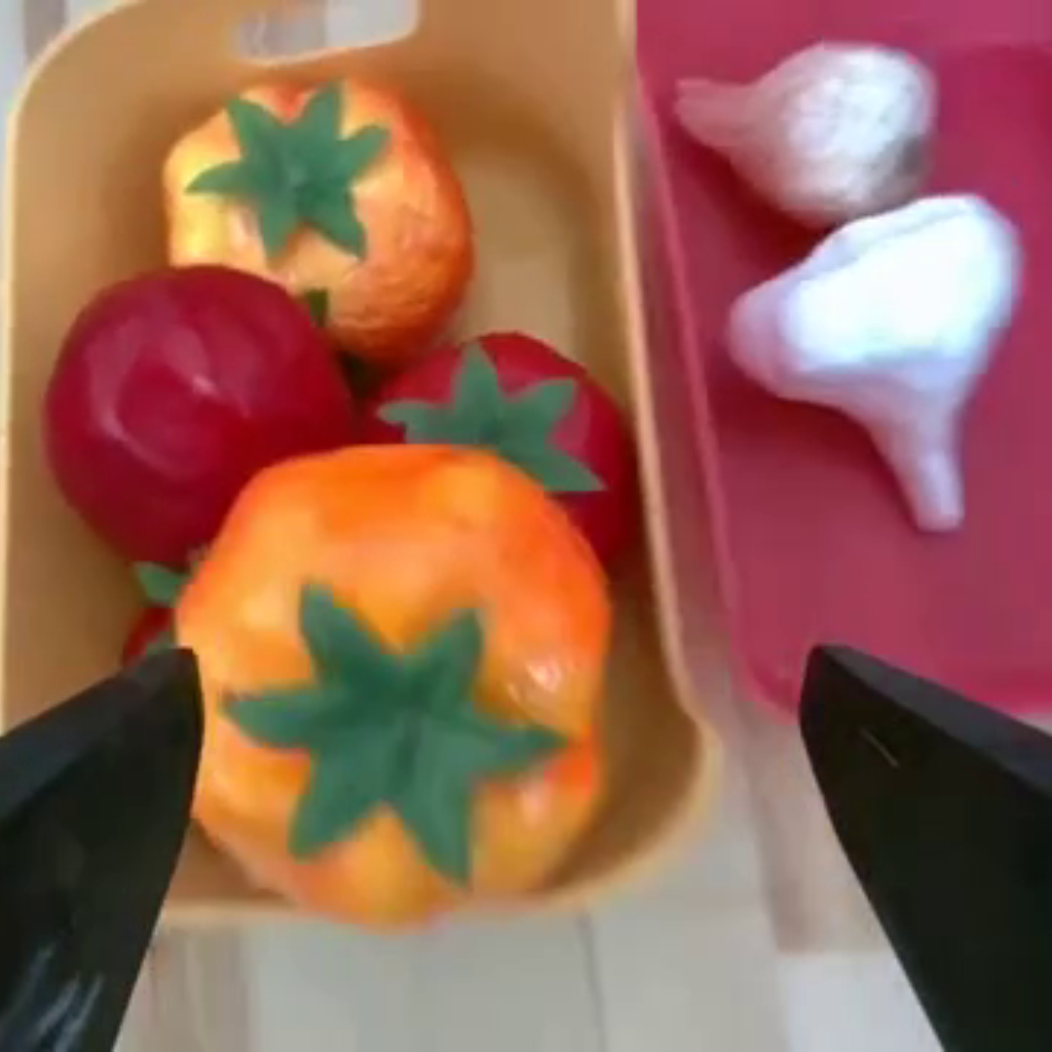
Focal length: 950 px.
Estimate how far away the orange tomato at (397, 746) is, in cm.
14.4
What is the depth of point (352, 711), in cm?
13.4
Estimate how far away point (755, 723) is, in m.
0.233
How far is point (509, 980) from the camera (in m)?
0.236
